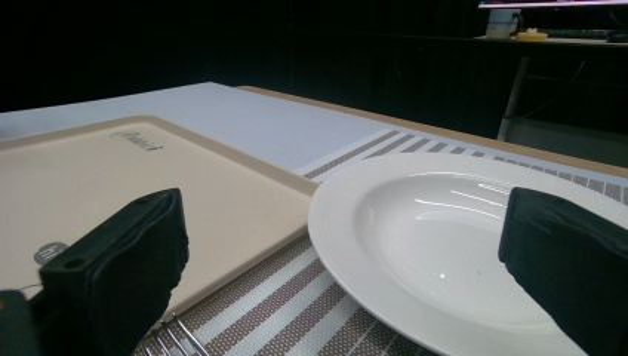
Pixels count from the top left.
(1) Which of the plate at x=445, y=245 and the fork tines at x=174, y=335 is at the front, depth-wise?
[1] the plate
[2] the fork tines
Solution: 2
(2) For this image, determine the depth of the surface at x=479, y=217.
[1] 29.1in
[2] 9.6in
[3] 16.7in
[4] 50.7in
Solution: 2
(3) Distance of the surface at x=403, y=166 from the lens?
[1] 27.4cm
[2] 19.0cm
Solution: 1
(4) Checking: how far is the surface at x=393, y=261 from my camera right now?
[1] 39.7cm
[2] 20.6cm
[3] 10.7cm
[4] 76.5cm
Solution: 2
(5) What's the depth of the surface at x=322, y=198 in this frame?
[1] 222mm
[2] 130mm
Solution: 1
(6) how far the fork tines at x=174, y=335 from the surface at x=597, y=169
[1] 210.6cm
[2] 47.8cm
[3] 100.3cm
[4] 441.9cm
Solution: 2
